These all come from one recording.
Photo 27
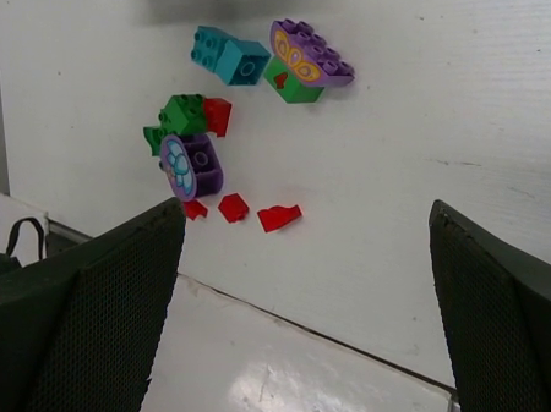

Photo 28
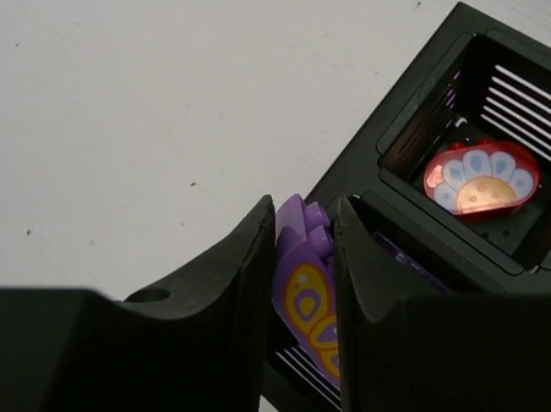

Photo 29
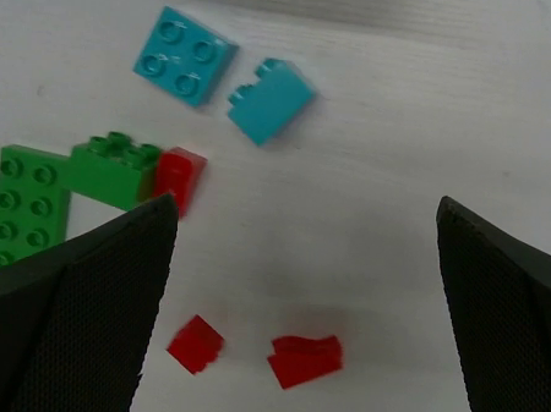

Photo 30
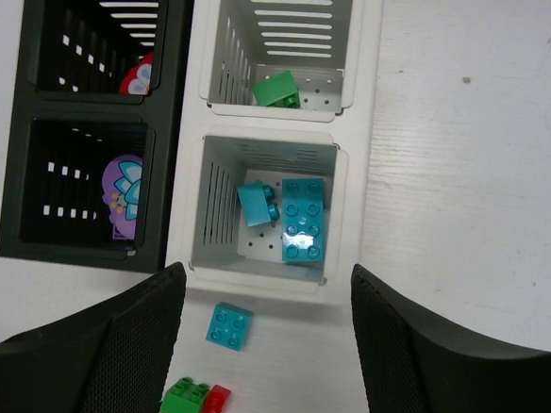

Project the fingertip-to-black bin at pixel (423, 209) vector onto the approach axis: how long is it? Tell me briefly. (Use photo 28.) The black bin at pixel (423, 209) is 1.0 inches ahead.
